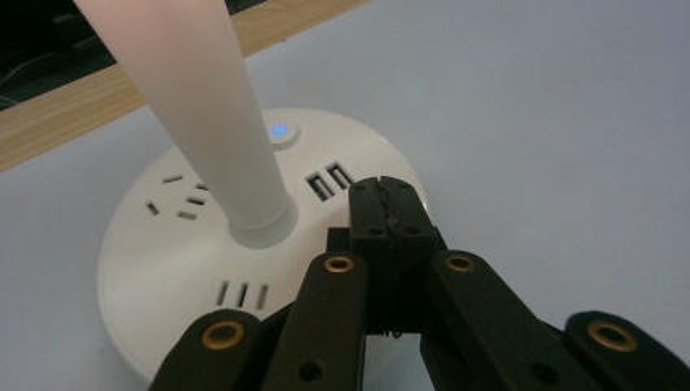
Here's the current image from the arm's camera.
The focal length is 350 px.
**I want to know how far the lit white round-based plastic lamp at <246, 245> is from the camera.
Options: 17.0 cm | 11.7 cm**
11.7 cm

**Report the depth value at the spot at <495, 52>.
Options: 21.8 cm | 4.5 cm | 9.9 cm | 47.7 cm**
21.8 cm

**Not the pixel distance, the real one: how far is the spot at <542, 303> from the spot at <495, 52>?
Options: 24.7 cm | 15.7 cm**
15.7 cm

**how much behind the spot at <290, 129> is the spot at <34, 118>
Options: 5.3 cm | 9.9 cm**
9.9 cm

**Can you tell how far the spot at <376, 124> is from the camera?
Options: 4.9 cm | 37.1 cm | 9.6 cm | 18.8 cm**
18.8 cm

